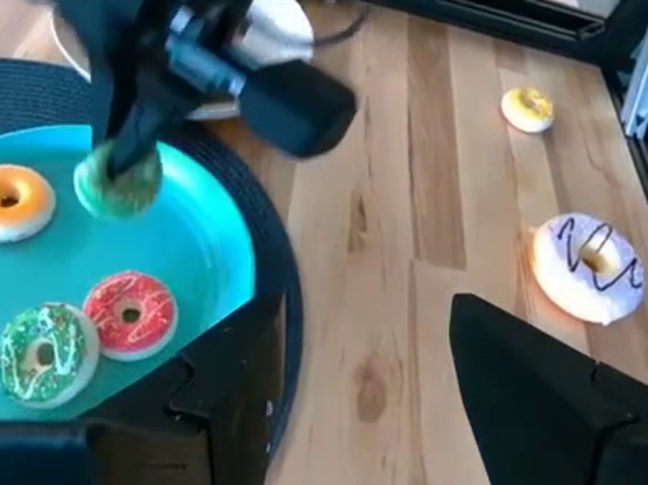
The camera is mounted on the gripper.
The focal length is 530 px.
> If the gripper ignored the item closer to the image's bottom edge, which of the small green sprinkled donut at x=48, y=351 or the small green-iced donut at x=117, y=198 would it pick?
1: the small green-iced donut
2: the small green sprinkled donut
1
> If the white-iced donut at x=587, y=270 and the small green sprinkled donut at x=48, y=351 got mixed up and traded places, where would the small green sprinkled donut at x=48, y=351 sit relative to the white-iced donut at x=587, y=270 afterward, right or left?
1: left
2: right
2
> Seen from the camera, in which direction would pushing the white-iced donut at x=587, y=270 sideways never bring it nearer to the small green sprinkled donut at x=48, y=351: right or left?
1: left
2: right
2
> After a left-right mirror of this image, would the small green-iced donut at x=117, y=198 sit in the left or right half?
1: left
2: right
2
